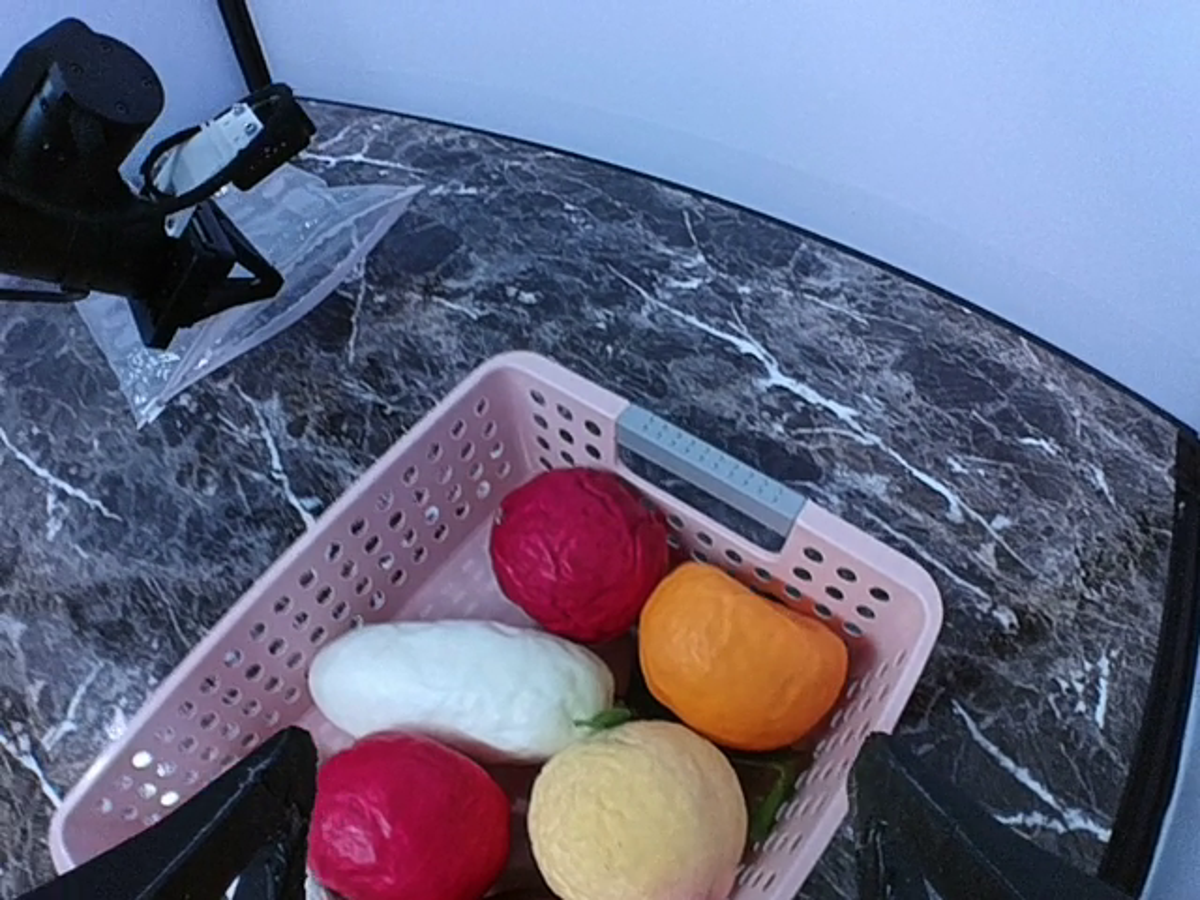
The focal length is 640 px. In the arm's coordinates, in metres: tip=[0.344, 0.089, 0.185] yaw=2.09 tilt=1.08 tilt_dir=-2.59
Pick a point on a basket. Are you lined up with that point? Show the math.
Basket: pixel (469, 424)
Where the gripper would land if lowered straight down: (603, 815)
Gap right in the picture ≈ -0.057 m
Gap up in the picture ≈ 0.159 m
Picture right, in the arm's axes = (cos(yaw), sin(yaw)) = (cos(2.09), sin(2.09)) = (-0.496, 0.868)
Picture up, in the arm's axes = (-sin(yaw), cos(yaw)) = (-0.868, -0.496)
Move = gap right × picture right + gap up × picture up = -0.057 × (-0.496, 0.868) + 0.159 × (-0.868, -0.496) = (-0.110, -0.128) m
Goal = tip + move = (0.344, 0.089) + (-0.110, -0.128) = (0.234, -0.039) m
Distance to move = √((-0.110)² + (-0.128)²) = 0.169 m
Lined up (within 0.02 m)? 0.169 ≥ 0.02, so no
